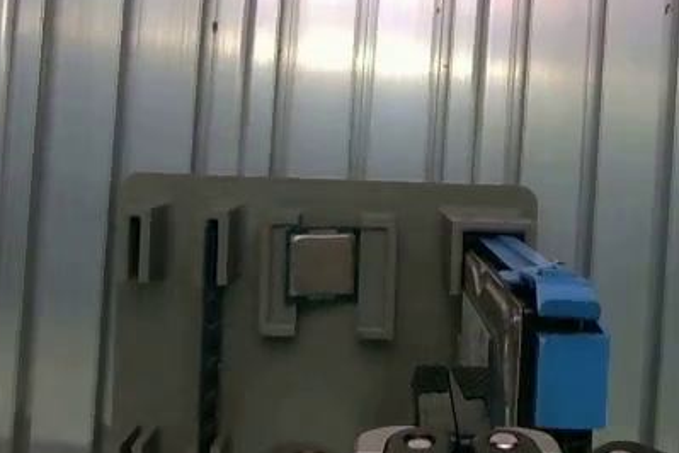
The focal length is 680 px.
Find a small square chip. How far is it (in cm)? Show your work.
Position in the image: (322, 266)
Edge pixels: (321, 230), (321, 300)
Span in the image = 300 - 230 = 70 px
Physical span: about 3.4 cm
Depth = focal length * physical span / span in the image = 680 * 3.4 / 70 = 33.0 cm
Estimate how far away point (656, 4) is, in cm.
35.4
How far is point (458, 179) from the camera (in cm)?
34.6
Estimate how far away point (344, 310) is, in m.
0.334
